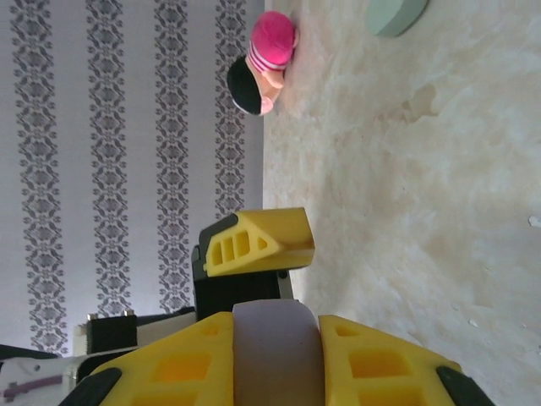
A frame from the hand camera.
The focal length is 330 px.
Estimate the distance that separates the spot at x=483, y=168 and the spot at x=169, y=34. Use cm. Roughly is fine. approx. 73 centimeters
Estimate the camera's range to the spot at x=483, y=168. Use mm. approx. 212 millimeters
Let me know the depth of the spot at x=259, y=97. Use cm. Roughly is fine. approx. 60 centimeters
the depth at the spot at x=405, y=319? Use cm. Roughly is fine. approx. 29 centimeters
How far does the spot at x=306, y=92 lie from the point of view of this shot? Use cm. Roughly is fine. approx. 50 centimeters
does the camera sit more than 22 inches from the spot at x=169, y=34 yes
